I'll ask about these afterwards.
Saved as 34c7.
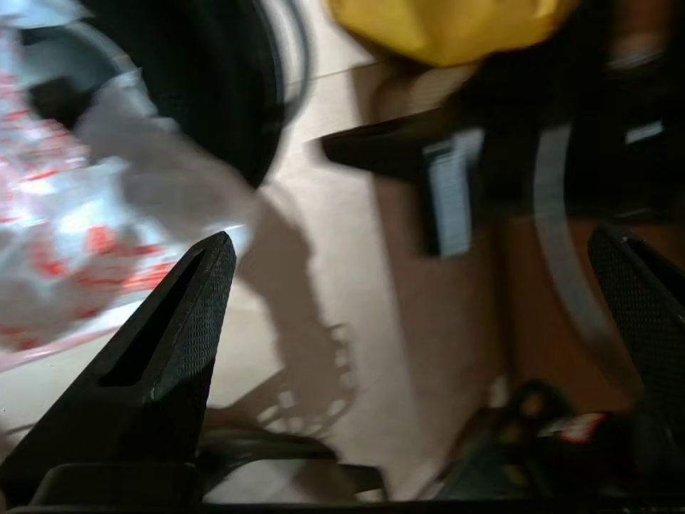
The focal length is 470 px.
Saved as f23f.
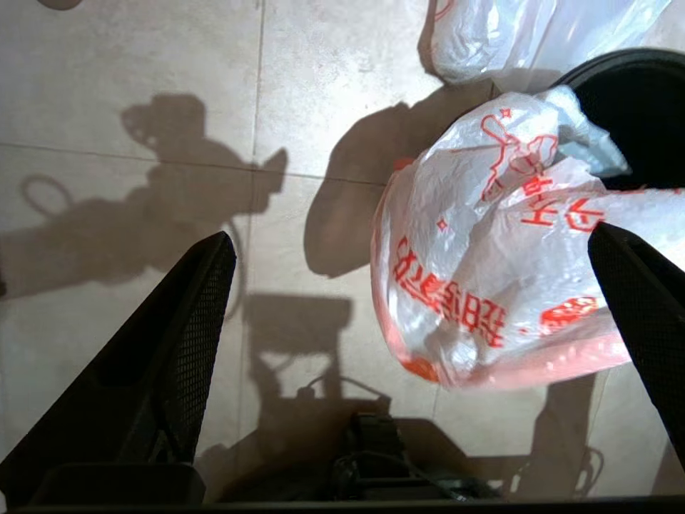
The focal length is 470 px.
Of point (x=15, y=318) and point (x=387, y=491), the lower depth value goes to point (x=387, y=491).
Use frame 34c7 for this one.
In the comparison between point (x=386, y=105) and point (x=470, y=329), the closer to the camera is point (x=386, y=105).
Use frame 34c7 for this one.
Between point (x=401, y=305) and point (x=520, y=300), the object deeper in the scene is point (x=520, y=300).
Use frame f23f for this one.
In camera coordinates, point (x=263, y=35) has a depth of 0.568 m.
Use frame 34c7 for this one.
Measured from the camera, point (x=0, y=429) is 0.546 m away.
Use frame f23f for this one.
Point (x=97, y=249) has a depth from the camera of 0.604 m.
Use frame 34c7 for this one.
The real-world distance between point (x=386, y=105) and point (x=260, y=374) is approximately 0.514 m.
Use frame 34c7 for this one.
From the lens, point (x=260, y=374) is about 0.780 m away.
